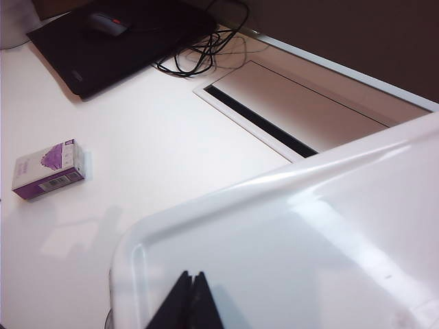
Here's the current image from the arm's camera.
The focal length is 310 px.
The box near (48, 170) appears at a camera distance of 354 millimeters.
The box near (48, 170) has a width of 52 millimeters.
